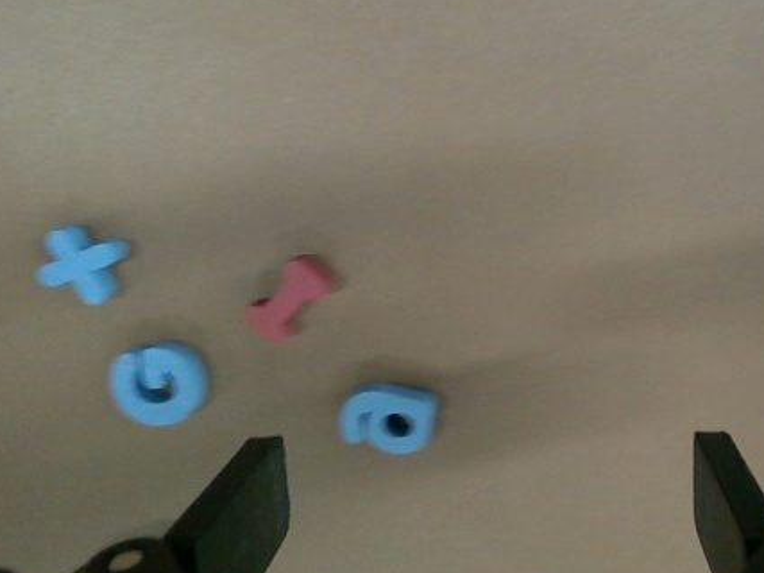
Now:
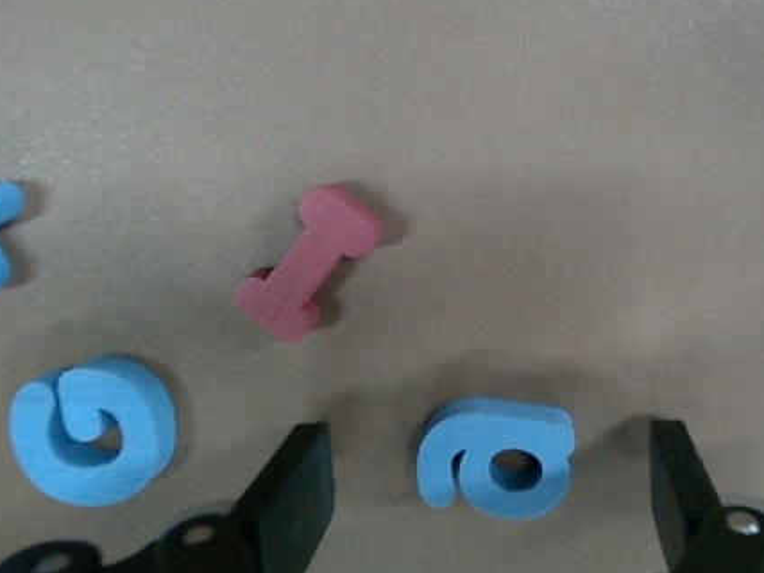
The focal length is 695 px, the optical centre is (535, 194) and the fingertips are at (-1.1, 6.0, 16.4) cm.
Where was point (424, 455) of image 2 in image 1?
[345, 413]
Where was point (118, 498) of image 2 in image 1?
[171, 422]
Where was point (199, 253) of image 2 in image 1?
[226, 287]
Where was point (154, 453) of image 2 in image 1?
[194, 398]
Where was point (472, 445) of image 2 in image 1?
[374, 409]
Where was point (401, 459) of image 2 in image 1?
[335, 411]
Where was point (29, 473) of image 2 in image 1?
[118, 403]
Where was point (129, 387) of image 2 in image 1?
[181, 360]
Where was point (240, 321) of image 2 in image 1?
[247, 328]
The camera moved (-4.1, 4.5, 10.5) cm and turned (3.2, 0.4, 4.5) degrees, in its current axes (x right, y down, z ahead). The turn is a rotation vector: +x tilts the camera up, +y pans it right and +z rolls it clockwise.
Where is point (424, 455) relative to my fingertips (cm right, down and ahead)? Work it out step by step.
In image 1: (345, 413)
Lens distortion: small
Without the rotation = (345, 413) rotated by (-3.2, -0.4, -4.5) degrees = (356, 472)
Shift in x = 356 - 424 = -68 px
Pixels from centre = 356 - 535 = -179 px
Depth = (focal length · move right - pixels from centre · move ahead) / shift = (695 · (-4.1) - (-179) · 10.5) / (-68) = (-2849.5 - (-1879.5)) / (-68) = -970 / (-68) = 14.3 cm
Right of the camera = (x - centre x) · depth / focal length = (424 - 535) · 14.3 / 695 = -2.3 cm
Down from the camera = (y - centre y) · depth / focal length = (455 - 194) · 14.3 / 695 = 5.4 cm
From the fingertips = (right, down, depth) - fingertips = (-2.3, 5.4, 14.3) - (-1.1, 6.0, 16.4) = (-1.2, -0.6, -2.1) cm
Between the fingers? yes
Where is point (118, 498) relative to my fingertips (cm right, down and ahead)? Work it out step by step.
In image 1: (171, 422)
Lens distortion: small
Without the rotation = (171, 422) rotated by (-3.2, -0.4, -4.5) degrees = (178, 496)
Shift in x = 178 - 118 = 60 px
Pixels from centre = 178 - 535 = -357 px
Depth = (focal length · move right - pixels from centre · move ahead) / shift = (695 · (-4.1) - (-357) · 10.5) / 60 = (-2849.5 - (-3748.5)) / 60 = 899 / 60 = 15.0 cm
Right of the camera ≈ -9.1 cm
Down from the camera ≈ 6.7 cm
From the fingertips = (right, down, depth) - fingertips = (-9.1, 6.7, 15.0) - (-1.1, 6.0, 16.4) = (-8.0, 0.7, -1.4) cm
Between the fingers? no
